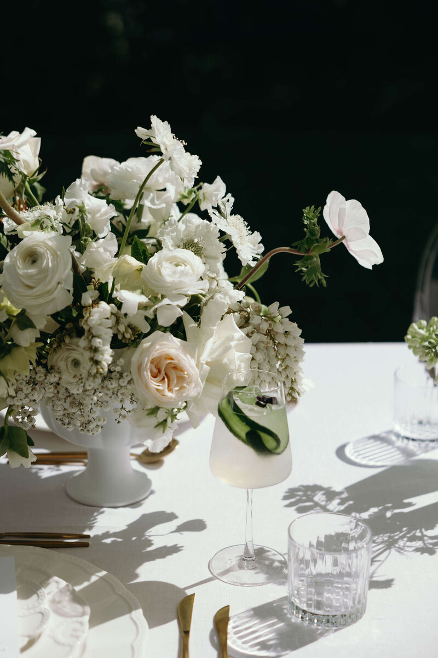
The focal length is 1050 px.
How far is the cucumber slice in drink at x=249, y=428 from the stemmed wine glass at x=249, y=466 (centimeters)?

approximately 3.9 cm

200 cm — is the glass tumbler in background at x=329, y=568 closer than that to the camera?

yes

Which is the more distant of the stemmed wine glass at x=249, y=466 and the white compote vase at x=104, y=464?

the white compote vase

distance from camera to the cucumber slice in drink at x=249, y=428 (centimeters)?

approximately 104.7 cm

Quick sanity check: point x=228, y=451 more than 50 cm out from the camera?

yes

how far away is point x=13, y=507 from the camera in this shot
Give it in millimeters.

approximately 1214 mm

